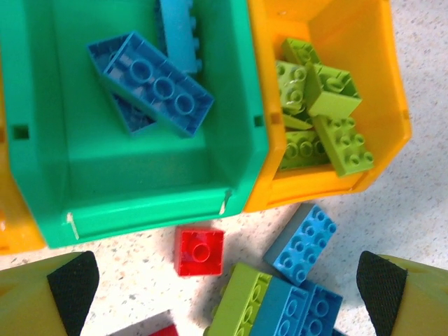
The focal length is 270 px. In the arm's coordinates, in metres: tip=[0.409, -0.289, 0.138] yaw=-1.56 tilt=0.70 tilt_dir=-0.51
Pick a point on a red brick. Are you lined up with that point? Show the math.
Red brick: at (199, 250)
Spot straight below the gripper: (166, 230)
Gap right in the picture: about 0.021 m
Gap up in the picture: about -0.013 m
Picture right, in the arm's axes = (cos(yaw), sin(yaw)) = (cos(-1.56), sin(-1.56)) = (0.011, -1.000)
Picture up, in the arm's axes = (-sin(yaw), cos(yaw)) = (1.000, 0.011)
Move = gap right * picture right + gap up * picture up = 0.021 * (0.011, -1.000) + (-0.013) * (1.000, 0.011) = (-0.013, -0.021) m
New position = tip + move = (0.409, -0.289) + (-0.013, -0.021) = (0.396, -0.310) m
Length of the move = sqrt((-0.013)^2 + (-0.021)^2) = 0.025 m
Lined up (within 0.02 m)? 0.025 >= 0.02, so no
